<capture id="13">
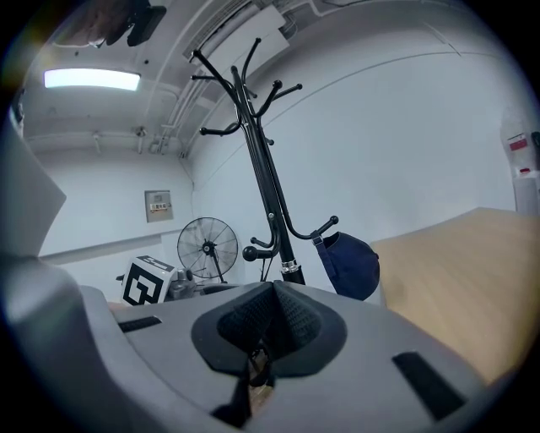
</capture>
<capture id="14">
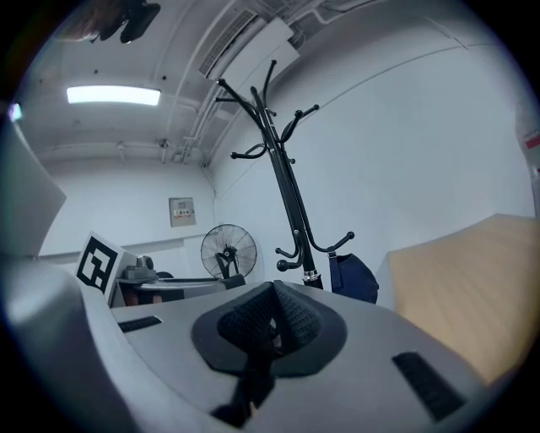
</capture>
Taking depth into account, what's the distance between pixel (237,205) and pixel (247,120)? approximately 5ft
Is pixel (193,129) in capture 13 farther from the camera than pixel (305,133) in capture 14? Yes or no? yes
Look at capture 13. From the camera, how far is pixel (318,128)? approximately 3ft
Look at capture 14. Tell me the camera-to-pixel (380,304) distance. approximately 3ft
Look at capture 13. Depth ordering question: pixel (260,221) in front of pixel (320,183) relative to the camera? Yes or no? no
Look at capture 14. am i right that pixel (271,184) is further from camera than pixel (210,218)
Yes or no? no
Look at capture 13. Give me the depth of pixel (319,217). approximately 4ft
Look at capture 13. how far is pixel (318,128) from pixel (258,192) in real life approximately 3ft
